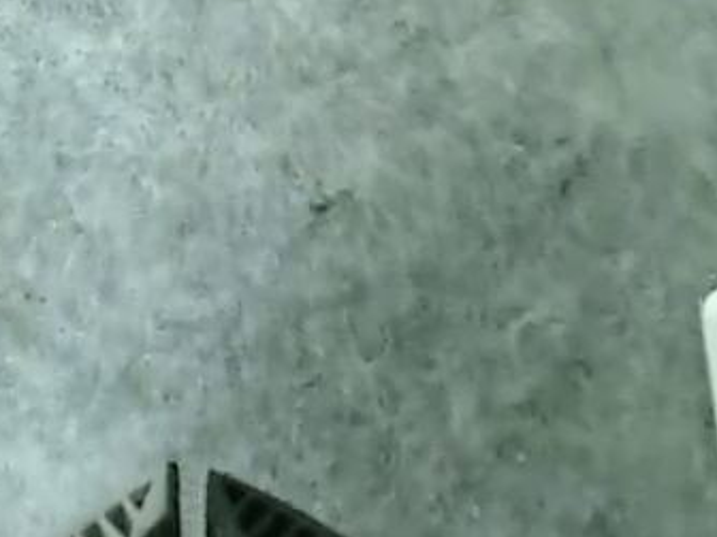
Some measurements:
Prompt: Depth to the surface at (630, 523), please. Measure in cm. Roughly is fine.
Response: 15

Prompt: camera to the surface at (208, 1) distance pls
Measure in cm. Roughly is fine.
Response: 16

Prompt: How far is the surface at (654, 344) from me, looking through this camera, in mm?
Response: 152

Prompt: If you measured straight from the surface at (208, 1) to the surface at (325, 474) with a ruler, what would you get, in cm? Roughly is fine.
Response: 8

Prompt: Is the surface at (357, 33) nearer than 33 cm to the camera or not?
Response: yes

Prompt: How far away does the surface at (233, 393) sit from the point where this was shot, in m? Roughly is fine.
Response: 0.15

